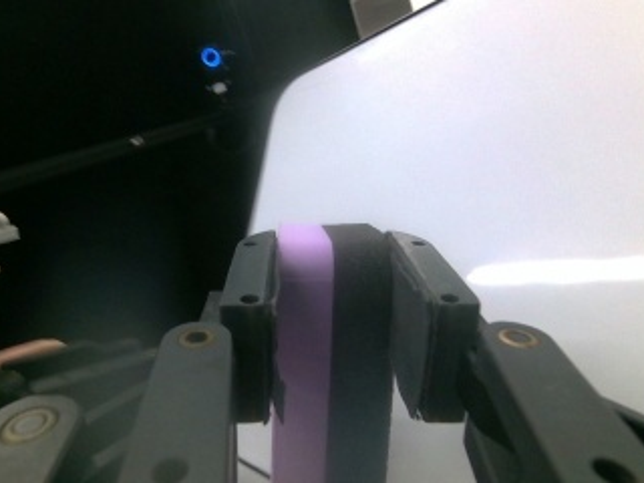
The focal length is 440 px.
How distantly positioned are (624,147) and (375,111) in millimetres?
144

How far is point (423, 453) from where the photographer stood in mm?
199

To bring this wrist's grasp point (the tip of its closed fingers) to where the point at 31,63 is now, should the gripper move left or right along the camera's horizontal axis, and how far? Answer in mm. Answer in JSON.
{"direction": "left", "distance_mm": 461}

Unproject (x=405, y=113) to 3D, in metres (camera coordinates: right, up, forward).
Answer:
(0.050, 0.077, 0.266)

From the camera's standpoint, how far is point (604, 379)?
15.9 centimetres

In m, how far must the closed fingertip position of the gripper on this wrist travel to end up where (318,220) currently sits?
0.18

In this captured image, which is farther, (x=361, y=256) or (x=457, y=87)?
(x=457, y=87)

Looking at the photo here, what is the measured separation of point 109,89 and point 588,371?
0.80m

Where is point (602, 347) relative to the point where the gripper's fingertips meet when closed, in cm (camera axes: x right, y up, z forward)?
(9.9, -3.1, 5.0)

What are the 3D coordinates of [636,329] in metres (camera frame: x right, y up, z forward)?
(0.108, -0.030, 0.157)

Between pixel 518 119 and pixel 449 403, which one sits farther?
pixel 518 119

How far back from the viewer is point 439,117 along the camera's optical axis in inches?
9.69

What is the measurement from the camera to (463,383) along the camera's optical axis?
0.252 ft

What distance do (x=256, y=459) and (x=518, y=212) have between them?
21.1cm

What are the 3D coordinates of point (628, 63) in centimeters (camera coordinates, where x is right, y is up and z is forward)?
(12.4, 7.2, 18.5)

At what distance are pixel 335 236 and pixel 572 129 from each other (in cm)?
14.1

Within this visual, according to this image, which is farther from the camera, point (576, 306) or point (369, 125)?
point (369, 125)

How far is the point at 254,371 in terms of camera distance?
0.07 m

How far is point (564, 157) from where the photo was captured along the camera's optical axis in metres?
0.19

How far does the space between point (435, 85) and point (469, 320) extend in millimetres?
210

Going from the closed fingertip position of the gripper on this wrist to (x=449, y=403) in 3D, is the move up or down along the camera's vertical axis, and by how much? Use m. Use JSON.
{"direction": "down", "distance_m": 0.023}

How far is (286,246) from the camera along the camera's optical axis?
0.10m

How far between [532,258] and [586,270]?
21 mm

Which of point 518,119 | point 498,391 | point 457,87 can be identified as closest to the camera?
point 498,391

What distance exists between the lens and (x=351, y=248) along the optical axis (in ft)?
0.34

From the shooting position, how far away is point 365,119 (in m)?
0.29

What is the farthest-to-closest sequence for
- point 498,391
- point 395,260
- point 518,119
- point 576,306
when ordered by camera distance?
point 518,119 > point 576,306 > point 395,260 > point 498,391
